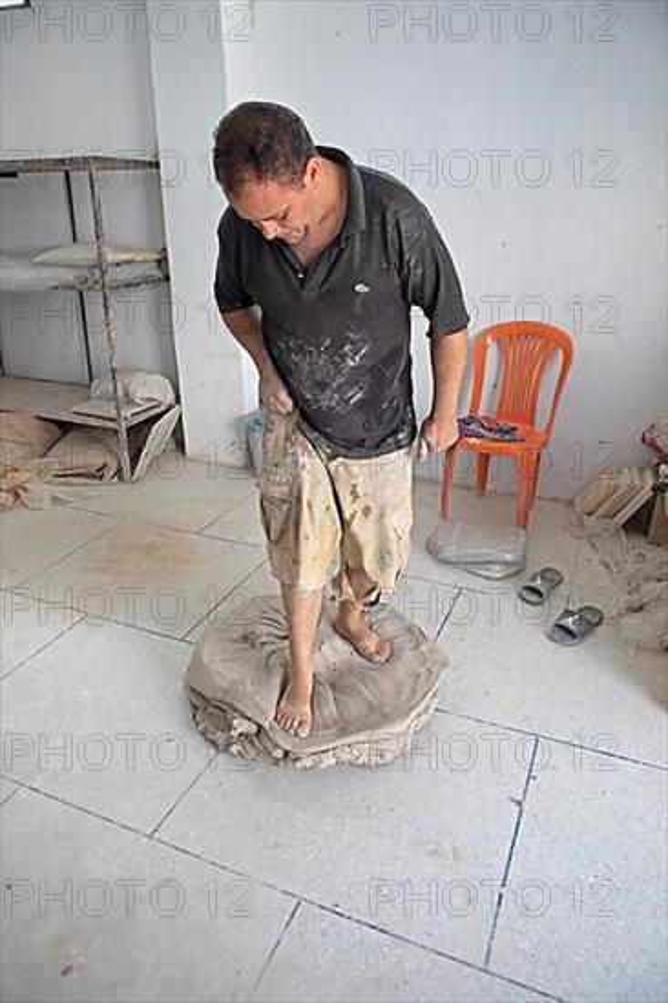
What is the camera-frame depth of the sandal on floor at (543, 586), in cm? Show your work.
Opposite edges: (556, 568), (525, 603)
Physical span across the line of sight ≈ 15.4 cm
Span in pixels = sqrt((556 - 525)^2 + (603 - 568)^2) = 47 px
Focal length ≈ 760 px
Depth = focal length * physical span / span in pixels = 760 * 15.4 / 47 = 249.0 cm
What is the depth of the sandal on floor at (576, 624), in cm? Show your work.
Opposite edges: (556, 643), (593, 606)
Physical span across the line of sight ≈ 15.8 cm
Span in pixels = sqrt((593 - 556)^2 + (643 - 606)^2) = 52 px
Depth = focal length * physical span / span in pixels = 760 * 15.8 / 52 = 230.9 cm
